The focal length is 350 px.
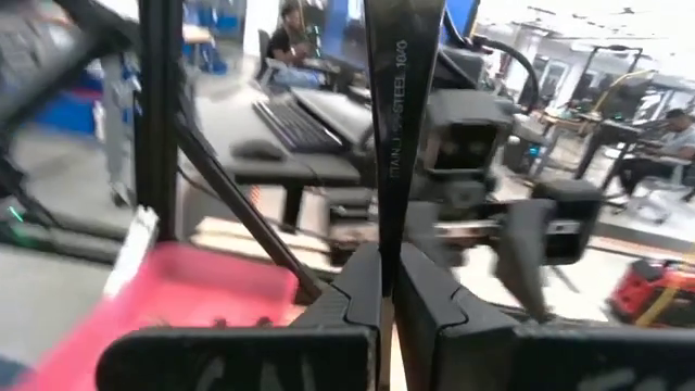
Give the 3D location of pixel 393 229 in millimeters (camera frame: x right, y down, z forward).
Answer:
(11, 9, 93)

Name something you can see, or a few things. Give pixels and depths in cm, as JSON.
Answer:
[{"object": "slim dark fork", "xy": [388, 129], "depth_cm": 7.7}]

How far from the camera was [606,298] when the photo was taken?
2.263m

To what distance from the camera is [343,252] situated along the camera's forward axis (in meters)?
0.239

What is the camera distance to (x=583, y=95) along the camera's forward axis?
165.51 inches

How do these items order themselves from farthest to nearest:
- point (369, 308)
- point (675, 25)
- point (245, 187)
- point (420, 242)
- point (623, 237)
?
point (675, 25) → point (623, 237) → point (245, 187) → point (420, 242) → point (369, 308)

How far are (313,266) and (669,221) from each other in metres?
4.894

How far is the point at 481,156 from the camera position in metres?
0.232

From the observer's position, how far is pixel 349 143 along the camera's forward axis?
35.31 inches

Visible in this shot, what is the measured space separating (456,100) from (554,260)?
13.1 cm

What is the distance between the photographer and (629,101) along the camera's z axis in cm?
358.7

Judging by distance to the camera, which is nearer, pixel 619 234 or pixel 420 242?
pixel 420 242

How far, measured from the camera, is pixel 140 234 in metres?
0.443

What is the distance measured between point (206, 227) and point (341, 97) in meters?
0.874

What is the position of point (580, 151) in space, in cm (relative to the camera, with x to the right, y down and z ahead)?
(270.0, -53.5, 413.6)

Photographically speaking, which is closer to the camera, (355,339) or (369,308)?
(355,339)

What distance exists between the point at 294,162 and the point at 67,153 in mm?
2182

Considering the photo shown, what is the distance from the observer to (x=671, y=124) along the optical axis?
3.688m
